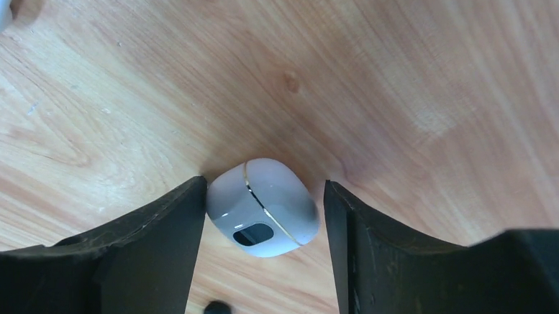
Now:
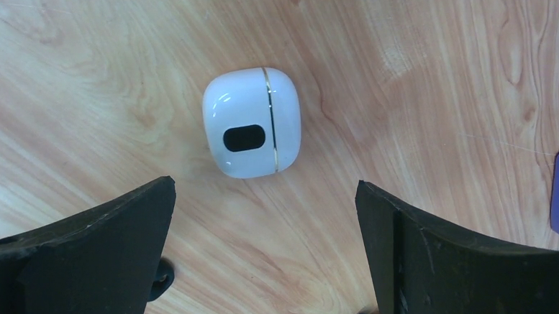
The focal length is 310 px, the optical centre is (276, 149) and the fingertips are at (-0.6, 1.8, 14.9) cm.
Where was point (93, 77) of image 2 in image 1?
[124, 184]
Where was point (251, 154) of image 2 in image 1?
[267, 244]
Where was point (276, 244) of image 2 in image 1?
[322, 288]
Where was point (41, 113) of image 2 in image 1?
[94, 213]
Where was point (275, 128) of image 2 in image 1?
[277, 219]
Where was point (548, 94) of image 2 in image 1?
out of view
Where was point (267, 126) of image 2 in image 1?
[268, 220]
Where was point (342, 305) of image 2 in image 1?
out of view
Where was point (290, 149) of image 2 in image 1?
[305, 230]
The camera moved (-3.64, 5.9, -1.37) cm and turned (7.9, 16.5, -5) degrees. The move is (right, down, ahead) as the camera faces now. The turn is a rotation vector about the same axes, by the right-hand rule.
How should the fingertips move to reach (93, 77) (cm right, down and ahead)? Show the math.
Same point in image 1: (124, 184)
Lens distortion: small
Corrected for the turn = (124, 184) rotated by (-7.9, -16.5, 5) degrees = (-21, 220)
Shift in y = 220 − 77 = 143 px
Pixels from centre = 220 − 149 = 71 px
Depth = (focal length × move down − pixels from centre × move ahead) / shift = (310 × 5.9 − 71 × (-1.37)) / 143 = (1829 − (-97.27)) / 143 = 1926.27 / 143 = 13.5 cm
Right of the camera = (x − centre x) × depth / focal length = (93 − 276) × 13.5 / 310 = -8.0 cm
Down from the camera = (y − centre y) × depth / focal length = (77 − 149) × 13.5 / 310 = -3.1 cm
Offset = (right, down, depth) − fingertips = (-8.0, -3.1, 13.5) − (-0.6, 1.8, 14.9) = (-7.4, -4.9, -1.4) cm
Between the fingers? no
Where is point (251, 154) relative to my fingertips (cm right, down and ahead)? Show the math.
Same point in image 1: (267, 244)
Lens distortion: small
Corrected for the turn = (267, 244) rotated by (-7.9, -16.5, 5) degrees = (160, 295)
Shift in y = 295 − 154 = 141 px
Pixels from centre = 295 − 149 = 146 px
Depth = (focal length × move down − pixels from centre × move ahead) / shift = (310 × 5.9 − 146 × (-1.37)) / 141 = (1829 − (-200.02)) / 141 = 2029.02 / 141 = 14.4 cm
Right of the camera = (x − centre x) × depth / focal length = (251 − 276) × 14.4 / 310 = -1.2 cm
Down from the camera = (y − centre y) × depth / focal length = (154 − 149) × 14.4 / 310 = 0.2 cm
Offset = (right, down, depth) − fingertips = (-1.2, 0.2, 14.4) − (-0.6, 1.8, 14.9) = (-0.6, -1.6, -0.5) cm
Between the fingers? maybe
